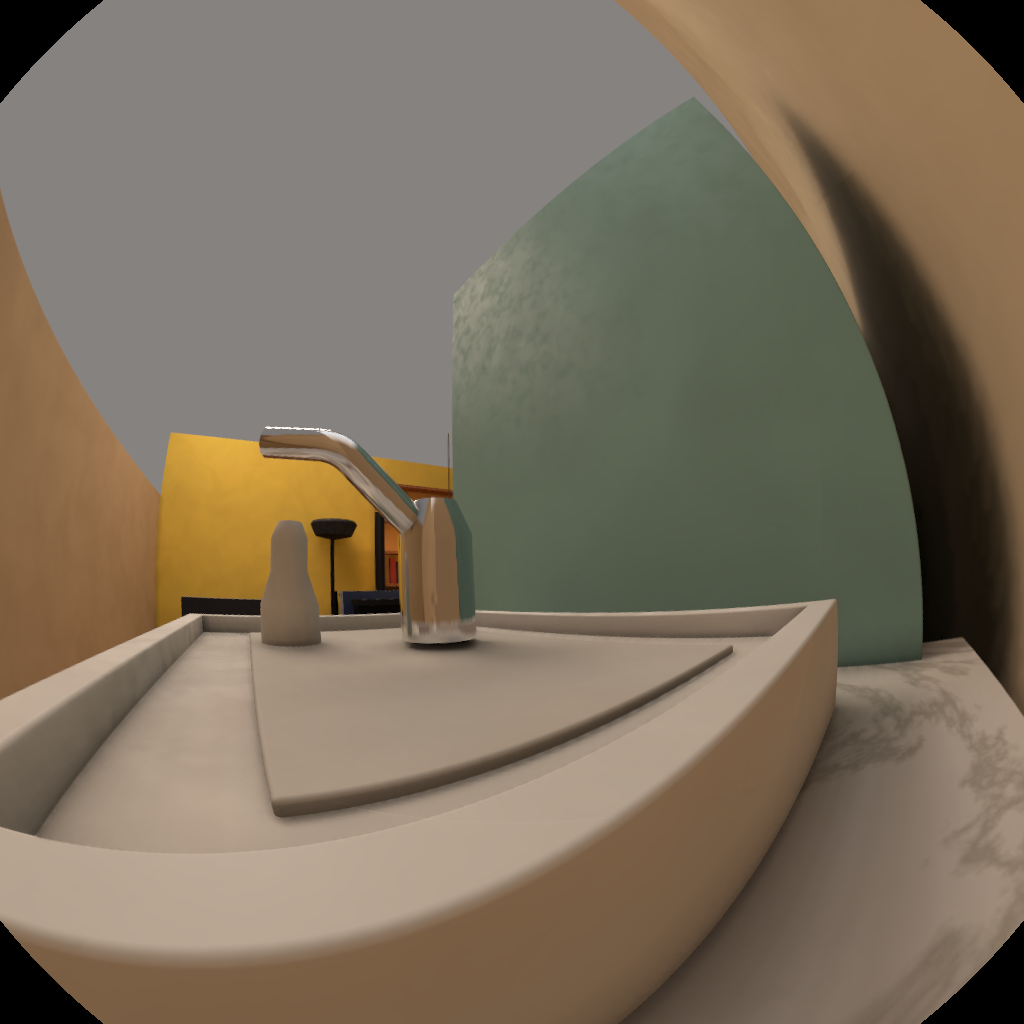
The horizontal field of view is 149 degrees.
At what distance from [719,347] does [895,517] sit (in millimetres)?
272

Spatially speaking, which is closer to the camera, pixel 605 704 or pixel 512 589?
pixel 605 704

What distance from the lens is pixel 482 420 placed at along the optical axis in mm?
782

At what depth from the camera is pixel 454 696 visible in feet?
0.52

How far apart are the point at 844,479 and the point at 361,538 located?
16.235ft

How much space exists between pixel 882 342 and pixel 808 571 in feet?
2.69

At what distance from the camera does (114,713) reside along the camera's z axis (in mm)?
76

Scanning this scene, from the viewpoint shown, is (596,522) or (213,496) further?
(213,496)

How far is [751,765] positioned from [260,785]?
12.6 centimetres

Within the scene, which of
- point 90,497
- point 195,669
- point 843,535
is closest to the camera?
point 195,669

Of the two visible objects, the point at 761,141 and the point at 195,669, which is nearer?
the point at 195,669

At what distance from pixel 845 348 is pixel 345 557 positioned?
4922mm

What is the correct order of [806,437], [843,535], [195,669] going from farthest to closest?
1. [806,437]
2. [843,535]
3. [195,669]

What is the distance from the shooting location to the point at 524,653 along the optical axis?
262mm

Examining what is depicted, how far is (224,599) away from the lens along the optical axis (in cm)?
320.0

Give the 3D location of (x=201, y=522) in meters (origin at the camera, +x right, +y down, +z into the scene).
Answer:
(-3.481, 0.118, 3.473)

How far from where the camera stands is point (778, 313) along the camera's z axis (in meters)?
0.33

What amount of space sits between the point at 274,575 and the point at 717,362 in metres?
0.51

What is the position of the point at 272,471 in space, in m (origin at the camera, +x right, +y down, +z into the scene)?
(-2.862, -0.484, 4.107)

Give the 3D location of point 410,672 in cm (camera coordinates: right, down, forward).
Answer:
(-5.8, 9.2, 20.8)

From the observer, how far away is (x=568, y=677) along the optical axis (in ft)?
0.60

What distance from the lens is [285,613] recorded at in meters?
0.29

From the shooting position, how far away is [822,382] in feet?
0.97
